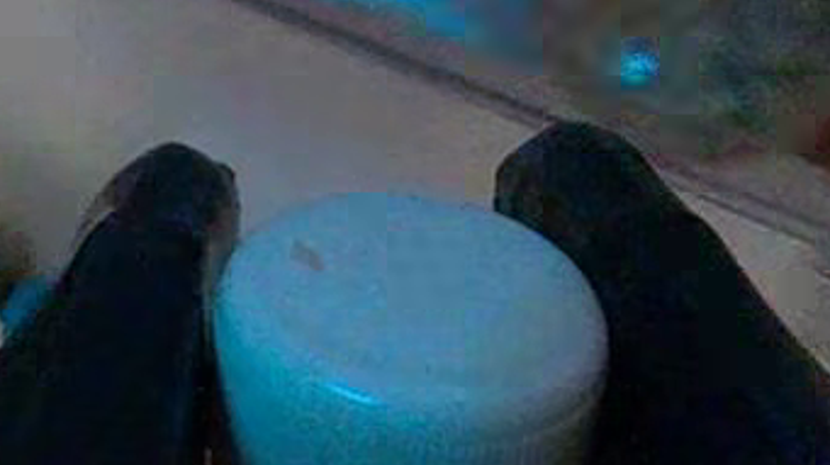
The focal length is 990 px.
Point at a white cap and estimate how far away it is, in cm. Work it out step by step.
Location: (415, 346)
Edges: (225, 406), (592, 406)
Size in the image = 592 − 225 = 367 px
Real size ≈ 2.4 cm
Depth = focal length × real size / size in the image = 990 × 2.4 / 367 = 6.5 cm
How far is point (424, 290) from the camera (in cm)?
6.8
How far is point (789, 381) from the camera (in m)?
0.061
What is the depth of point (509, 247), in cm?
7.3
